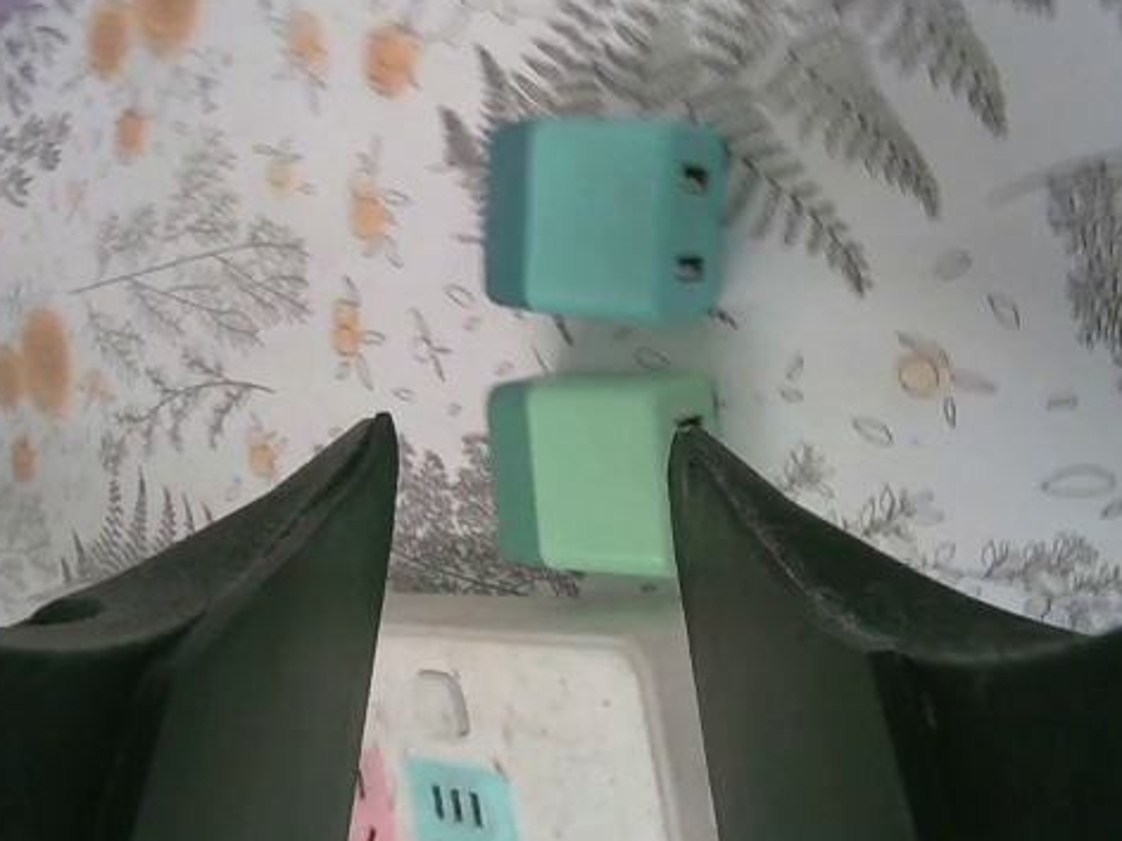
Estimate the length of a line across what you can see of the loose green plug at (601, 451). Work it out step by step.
True size ≈ 4.1 cm
Endpoints: (601, 374), (601, 573)
Size in pixels = 573 - 374 = 199 px
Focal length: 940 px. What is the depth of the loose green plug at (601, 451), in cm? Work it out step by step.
Depth = focal length * true size / size in pixels = 940 * 4.1 / 199 = 19.4 cm
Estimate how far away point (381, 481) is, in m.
0.13
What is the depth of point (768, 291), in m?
0.19
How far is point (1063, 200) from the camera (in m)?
0.16
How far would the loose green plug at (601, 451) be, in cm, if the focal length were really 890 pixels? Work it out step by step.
Depth = focal length * true size / size in pixels = 890 * 4.1 / 199 = 18.3 cm
